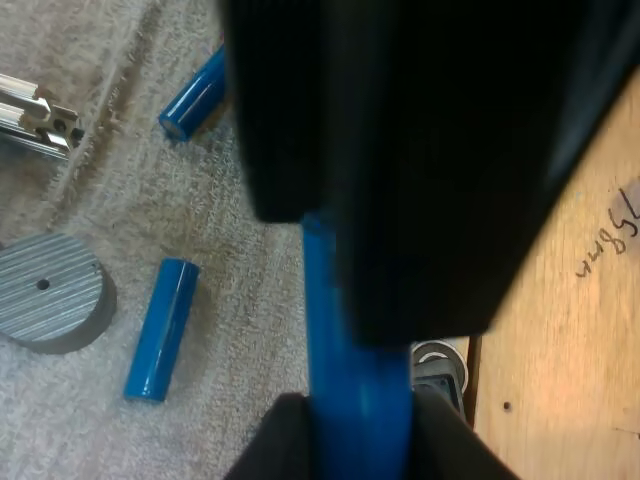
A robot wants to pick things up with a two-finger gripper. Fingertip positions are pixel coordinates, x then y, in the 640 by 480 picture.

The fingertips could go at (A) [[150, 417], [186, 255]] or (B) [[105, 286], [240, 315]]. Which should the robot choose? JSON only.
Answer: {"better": "A", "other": "blocked"}

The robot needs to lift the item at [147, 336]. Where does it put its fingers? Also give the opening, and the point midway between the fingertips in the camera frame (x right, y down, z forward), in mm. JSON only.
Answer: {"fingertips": [[150, 429], [176, 244]], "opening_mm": 88, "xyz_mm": [-79, 38, 286]}

